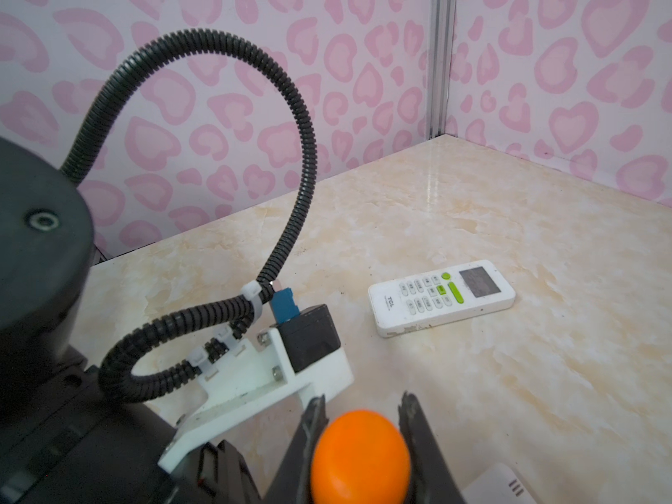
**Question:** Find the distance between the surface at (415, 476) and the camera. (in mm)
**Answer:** 63 millimetres from the camera.

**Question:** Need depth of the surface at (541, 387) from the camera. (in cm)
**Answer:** The surface at (541, 387) sits about 20.8 centimetres away.

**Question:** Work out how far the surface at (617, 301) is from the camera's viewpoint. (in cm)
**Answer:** It's roughly 25.0 centimetres from the lens.

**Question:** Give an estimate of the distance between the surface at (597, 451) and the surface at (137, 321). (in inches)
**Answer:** The distance is about 17.0 inches.

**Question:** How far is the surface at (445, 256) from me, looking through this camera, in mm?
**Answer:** Somewhere near 335 millimetres.

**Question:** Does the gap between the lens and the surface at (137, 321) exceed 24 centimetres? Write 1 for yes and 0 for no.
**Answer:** 1

